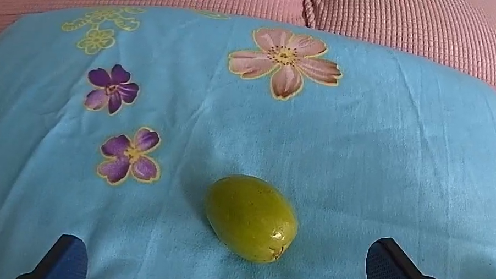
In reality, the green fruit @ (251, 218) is 5 cm wide.
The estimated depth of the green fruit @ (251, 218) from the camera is 16 cm.
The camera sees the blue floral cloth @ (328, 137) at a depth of 22 cm.
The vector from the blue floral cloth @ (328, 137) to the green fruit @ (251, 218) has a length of 9 cm.
